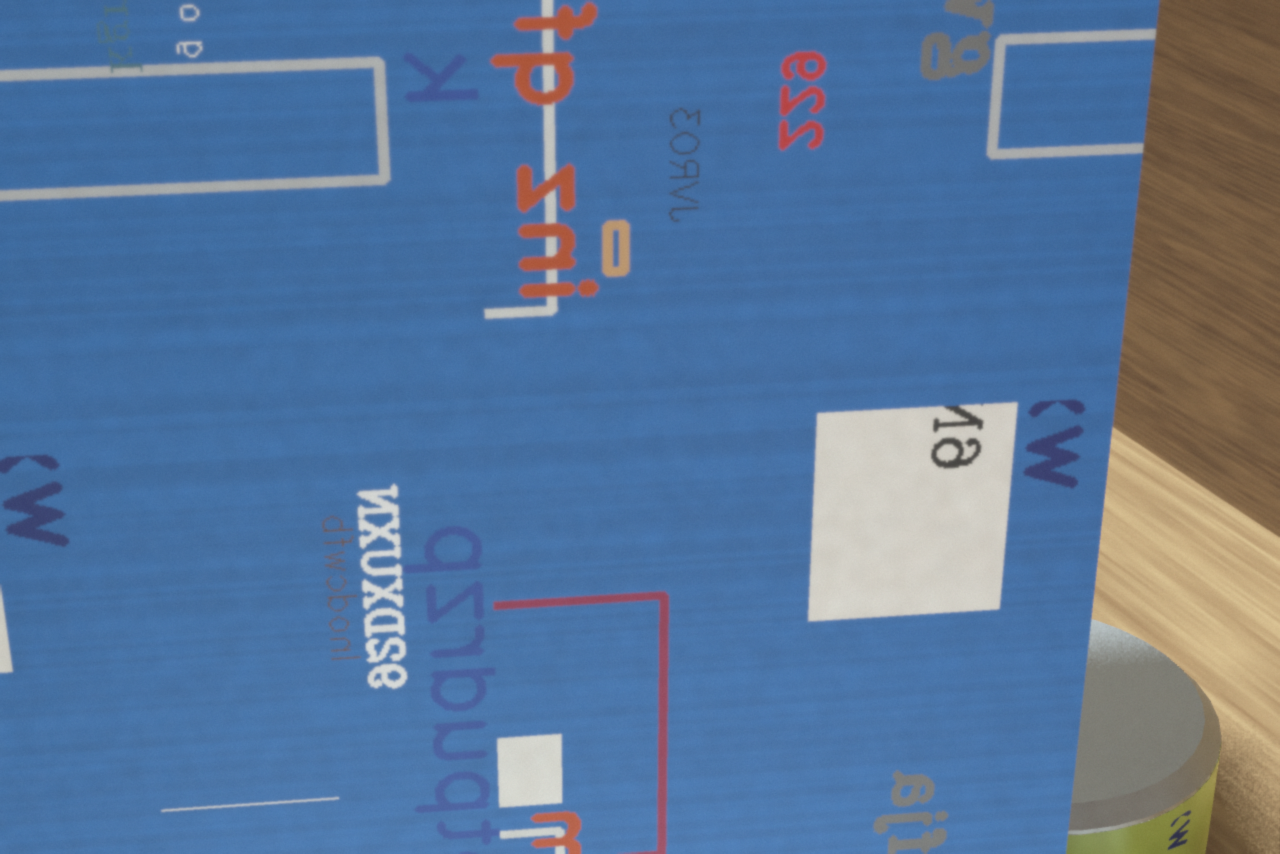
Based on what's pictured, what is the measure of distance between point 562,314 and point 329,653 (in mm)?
69

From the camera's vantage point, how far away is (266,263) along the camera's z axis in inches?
13.53

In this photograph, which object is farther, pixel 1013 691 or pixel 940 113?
pixel 1013 691

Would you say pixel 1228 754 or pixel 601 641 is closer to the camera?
pixel 601 641

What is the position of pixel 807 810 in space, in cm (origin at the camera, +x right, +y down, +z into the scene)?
(2.9, 6.6, 40.2)

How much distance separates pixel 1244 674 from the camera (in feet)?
1.936

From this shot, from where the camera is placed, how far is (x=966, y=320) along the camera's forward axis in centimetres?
36.2

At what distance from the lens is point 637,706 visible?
1.273 ft

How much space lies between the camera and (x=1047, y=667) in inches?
15.54

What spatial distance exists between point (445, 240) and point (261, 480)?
0.159 feet

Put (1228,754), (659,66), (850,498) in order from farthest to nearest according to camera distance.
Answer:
1. (1228,754)
2. (850,498)
3. (659,66)

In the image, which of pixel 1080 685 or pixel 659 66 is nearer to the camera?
pixel 659 66

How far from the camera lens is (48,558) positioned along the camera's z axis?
362 millimetres

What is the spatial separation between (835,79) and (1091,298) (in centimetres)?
5.6

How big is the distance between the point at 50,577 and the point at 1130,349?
2023 millimetres

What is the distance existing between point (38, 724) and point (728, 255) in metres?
0.134

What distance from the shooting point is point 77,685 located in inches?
14.68

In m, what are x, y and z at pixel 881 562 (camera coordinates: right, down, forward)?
(0.039, 0.022, 0.381)

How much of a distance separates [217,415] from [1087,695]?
24.0 cm

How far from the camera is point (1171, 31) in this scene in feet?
10.457

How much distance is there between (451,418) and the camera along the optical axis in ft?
1.179

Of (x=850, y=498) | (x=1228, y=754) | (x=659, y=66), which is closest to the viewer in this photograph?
(x=659, y=66)

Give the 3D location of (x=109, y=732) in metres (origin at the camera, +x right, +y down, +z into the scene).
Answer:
(-0.086, 0.049, 0.378)
